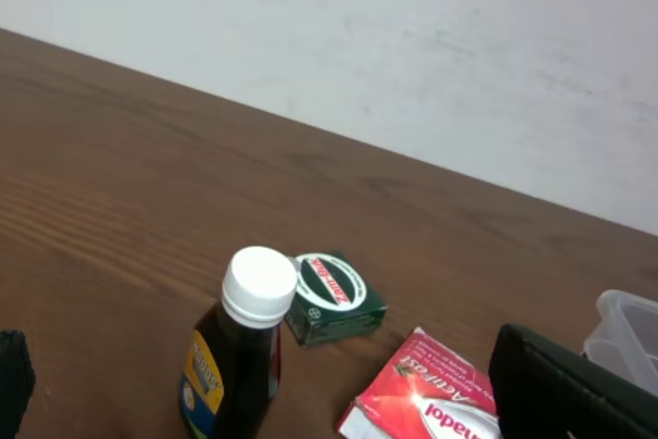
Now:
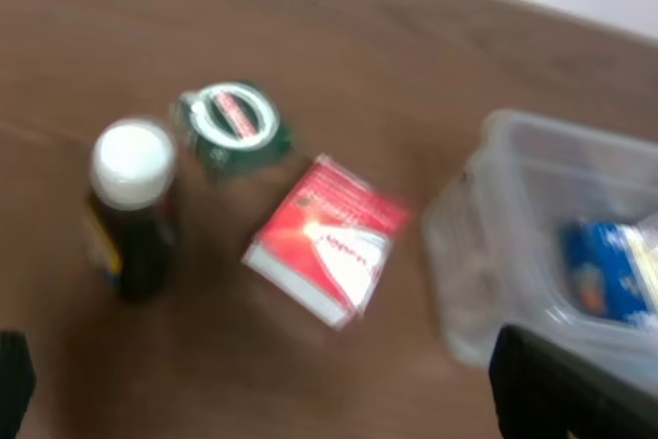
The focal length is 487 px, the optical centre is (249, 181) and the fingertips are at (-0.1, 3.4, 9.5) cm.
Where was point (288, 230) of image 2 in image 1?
[393, 397]
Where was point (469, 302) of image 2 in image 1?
out of view
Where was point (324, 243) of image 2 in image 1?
[433, 415]
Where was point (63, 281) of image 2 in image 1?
[150, 428]
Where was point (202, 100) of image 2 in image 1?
[299, 264]
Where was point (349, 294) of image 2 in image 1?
out of view
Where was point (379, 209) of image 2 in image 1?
[487, 387]
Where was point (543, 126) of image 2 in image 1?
[654, 308]
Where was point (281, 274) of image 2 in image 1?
out of view
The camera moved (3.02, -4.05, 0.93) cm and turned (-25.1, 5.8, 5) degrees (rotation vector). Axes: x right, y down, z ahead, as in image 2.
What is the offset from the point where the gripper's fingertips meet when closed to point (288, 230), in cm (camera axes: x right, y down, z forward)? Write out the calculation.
In image 1: (393, 397)
Lens distortion: small
Without the rotation = (393, 397) rotated by (25.1, -5.8, -5) degrees = (338, 159)
Shift in y = 159 - 230 = -71 px
Pixels from centre = 159 - 181 = -22 px
Depth = (focal length · move down - pixels from centre · move ahead) / shift = (487 · (-4.05) - (-22) · 0.93) / (-71) = (-1972.35 - (-20.46)) / (-71) = -1951.89 / (-71) = 27.5 cm
Right of the camera = (x - centre x) · depth / focal length = (288 - 249) · 27.5 / 487 = 2.2 cm
Down from the camera = (y - centre y) · depth / focal length = (230 - 181) · 27.5 / 487 = 2.8 cm
From the fingertips = (right, down, depth) - fingertips = (2.2, 2.8, 27.5) - (-0.1, 3.4, 9.5) = (2.3, -0.6, 18.0) cm
Is that point where the fingertips would close? no
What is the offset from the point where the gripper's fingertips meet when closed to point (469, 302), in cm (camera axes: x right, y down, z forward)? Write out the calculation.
In image 1: out of view, so can't triangulate
Depth ≈ 27.4 cm
Right of the camera ≈ 12.5 cm
Down from the camera ≈ 6.9 cm
From the fingertips = (right, down, depth) - fingertips = (12.5, 6.9, 27.4) - (-0.1, 3.4, 9.5) = (12.6, 3.5, 17.9) cm
Is that point where the fingertips would close? no
